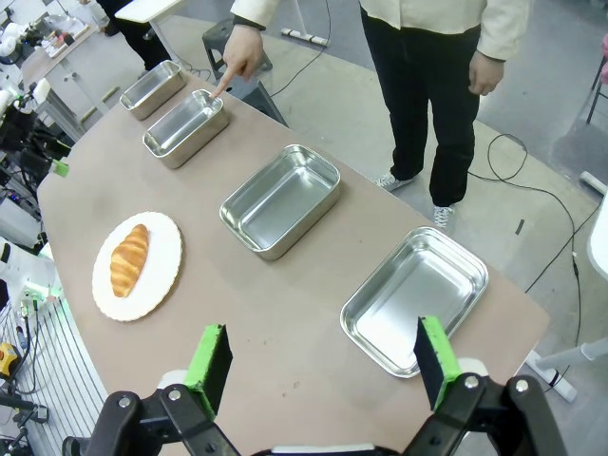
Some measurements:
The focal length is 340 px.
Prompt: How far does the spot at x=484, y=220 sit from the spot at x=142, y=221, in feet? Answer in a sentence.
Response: The spot at x=142, y=221 and the spot at x=484, y=220 are 4.4 ft apart.

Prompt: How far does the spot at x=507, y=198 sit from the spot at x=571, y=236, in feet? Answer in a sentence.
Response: The spot at x=571, y=236 and the spot at x=507, y=198 are 1.2 ft apart.

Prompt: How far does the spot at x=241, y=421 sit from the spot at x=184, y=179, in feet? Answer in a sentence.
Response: The spot at x=184, y=179 and the spot at x=241, y=421 are 1.6 ft apart.

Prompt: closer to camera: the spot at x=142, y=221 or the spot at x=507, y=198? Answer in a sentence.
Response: Depth-wise, of the spot at x=142, y=221 and the spot at x=507, y=198, the nearer is the spot at x=142, y=221.

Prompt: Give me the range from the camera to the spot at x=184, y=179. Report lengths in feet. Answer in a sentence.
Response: The spot at x=184, y=179 lies at roughly 2.2 ft from the camera.

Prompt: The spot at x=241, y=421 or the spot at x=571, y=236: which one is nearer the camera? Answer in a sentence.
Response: For the spot at x=241, y=421 versus the spot at x=571, y=236, closer to the camera is the spot at x=241, y=421.

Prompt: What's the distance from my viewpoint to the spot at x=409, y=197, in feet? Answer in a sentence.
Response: The distance from the camera to the spot at x=409, y=197 is 5.0 ft.

